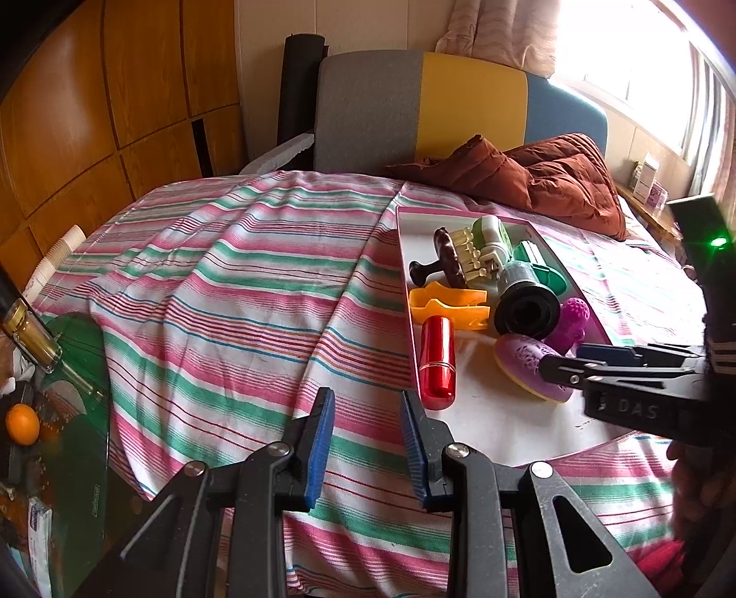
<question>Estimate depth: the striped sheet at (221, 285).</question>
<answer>27.9 cm</answer>
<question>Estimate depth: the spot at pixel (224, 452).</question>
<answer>15.9 cm</answer>
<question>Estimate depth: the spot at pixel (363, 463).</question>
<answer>16.0 cm</answer>
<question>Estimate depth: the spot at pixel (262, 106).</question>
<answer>99.2 cm</answer>
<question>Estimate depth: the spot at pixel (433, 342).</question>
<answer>19.5 cm</answer>
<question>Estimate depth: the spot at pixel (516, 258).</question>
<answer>26.7 cm</answer>
